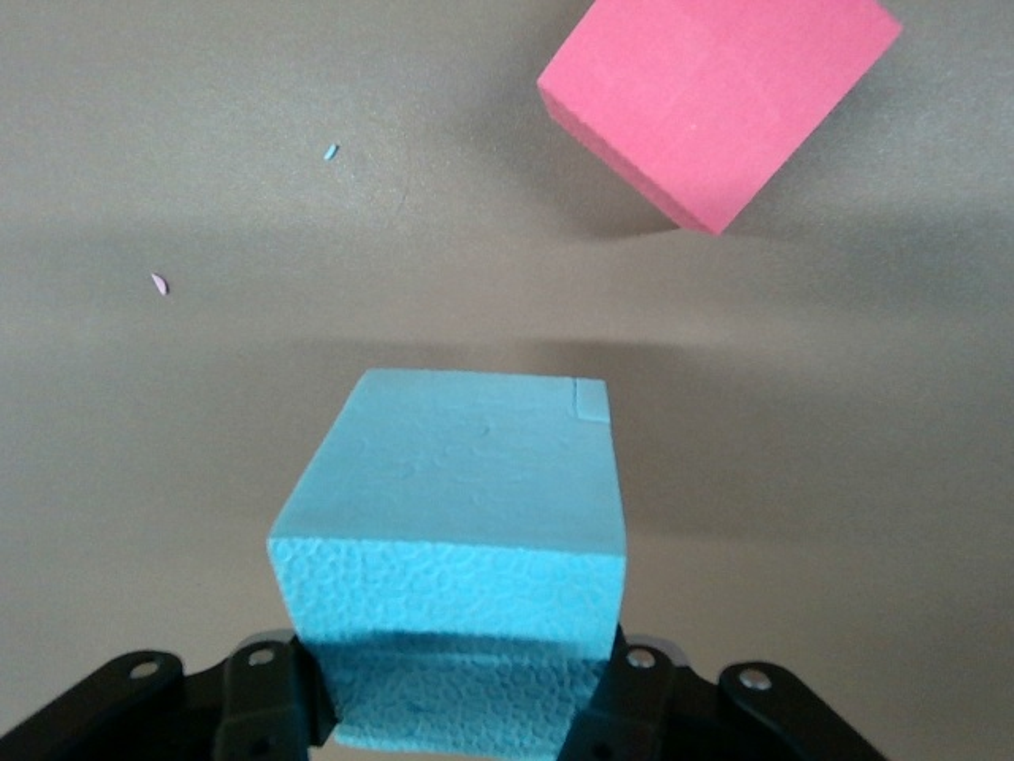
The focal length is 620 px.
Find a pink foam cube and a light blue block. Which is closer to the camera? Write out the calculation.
Pink foam cube: pixel (694, 95), depth ≈ 14.9 cm
Light blue block: pixel (449, 546), depth ≈ 10.0 cm
Compare the depths: 10.0 < 14.9
Answer: light blue block
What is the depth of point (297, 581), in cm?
10.6
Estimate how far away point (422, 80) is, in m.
0.210
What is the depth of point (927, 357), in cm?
21.4
